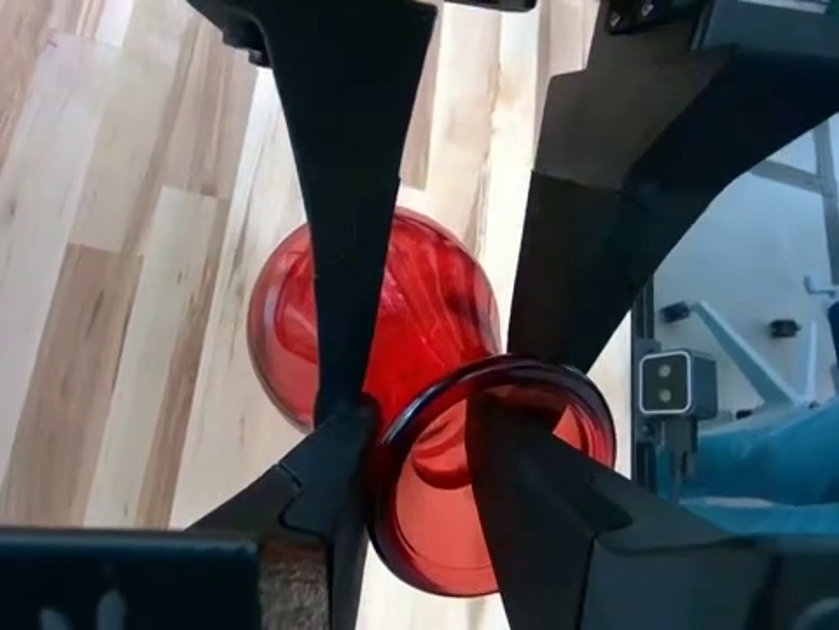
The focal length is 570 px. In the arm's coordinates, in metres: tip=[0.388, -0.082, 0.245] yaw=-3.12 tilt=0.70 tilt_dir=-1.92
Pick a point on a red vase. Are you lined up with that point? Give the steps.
Red vase: pixel (434, 560)
Where the gripper would land if it went straight down: (430, 418)
Gap right in the picture ≈ -0.004 m
Gap up in the picture ≈ -0.025 m
Picture right, in the arm's axes = (cos(yaw), sin(yaw)) = (cos(-3.12), sin(-3.12)) = (-1.000, -0.022)
Picture up, in the arm's axes = (-sin(yaw), cos(yaw)) = (0.022, -1.000)
Move = gap right × picture right + gap up × picture up = -0.004 × (-1.000, -0.022) + (-0.025) × (0.022, -1.000) = (0.003, 0.025) m
Goal = tip + move = (0.388, -0.082) + (0.003, 0.025) = (0.391, -0.057) m
Distance to move = √(0.003² + 0.025²) = 0.025 m
Lined up (within 0.02 m)? 0.025 ≥ 0.02, so no
